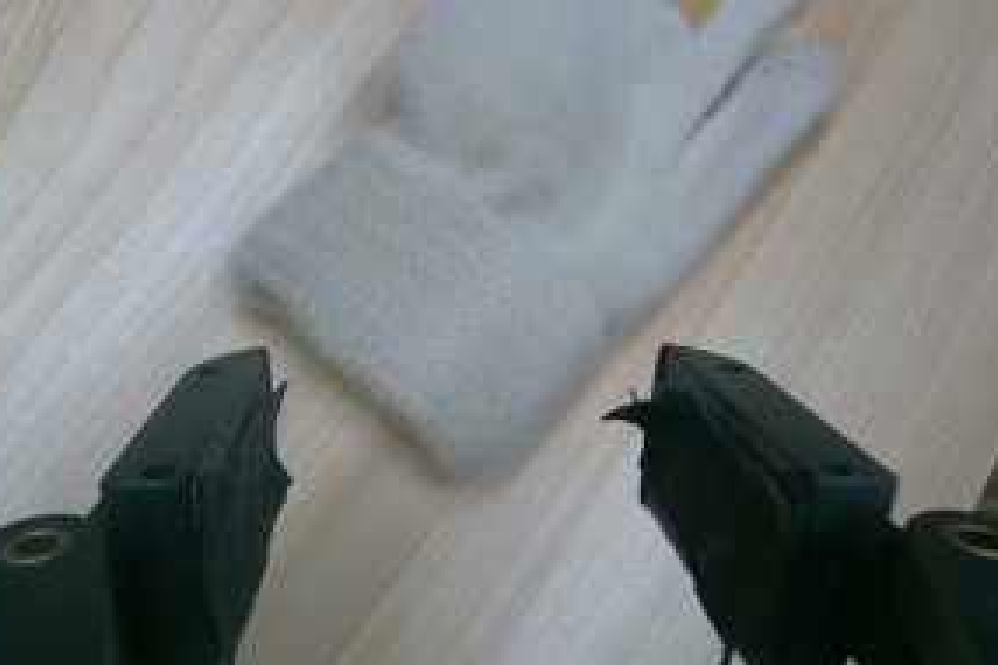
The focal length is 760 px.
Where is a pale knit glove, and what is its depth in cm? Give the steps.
Location: (499, 229)
Edges: (401, 41), (674, 286)
Size in the image = √((674 - 401)² + (286 - 41)²) = 367 px
True size ≈ 8.7 cm
Depth = focal length × true size / size in the image = 760 × 8.7 / 367 = 18.0 cm
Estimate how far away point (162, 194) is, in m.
0.178
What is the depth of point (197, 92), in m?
0.187
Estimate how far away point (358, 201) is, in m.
0.165
